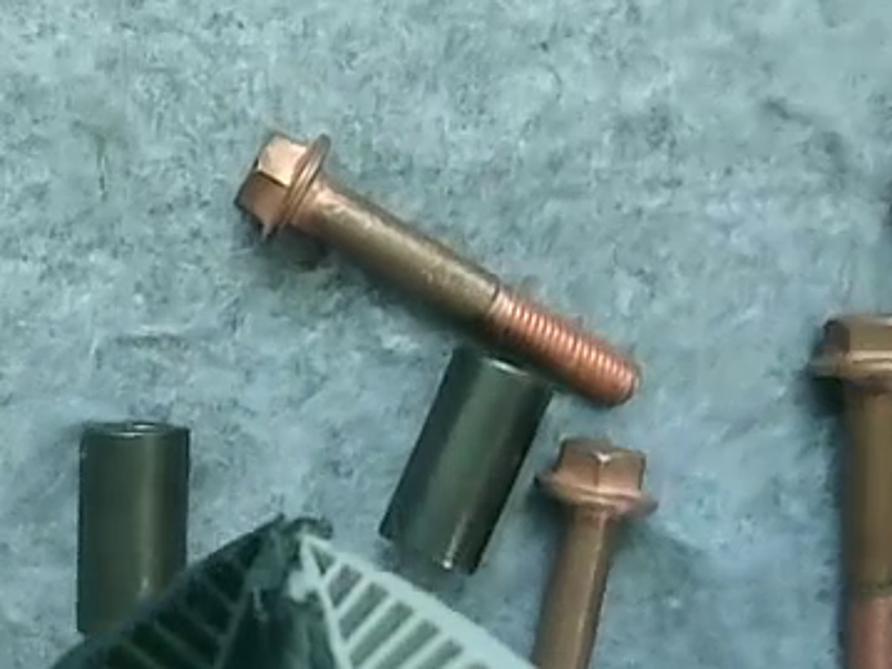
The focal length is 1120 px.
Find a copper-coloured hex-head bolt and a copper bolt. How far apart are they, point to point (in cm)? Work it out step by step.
Copper-coloured hex-head bolt: at (286, 192), depth: about 18.0 cm
Copper bolt: at (875, 354), depth: about 18.8 cm
Offset across the image: about 10.1 cm
Depth offset = 18.8 - 18.0 = 0.8 cm
Distance = sqrt(offset across the image^2 + depth offset^2) = sqrt(10.1^2 + 0.8^2) = 10.1 cm
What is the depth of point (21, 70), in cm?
19.2
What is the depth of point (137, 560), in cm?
17.9
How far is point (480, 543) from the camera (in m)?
0.18
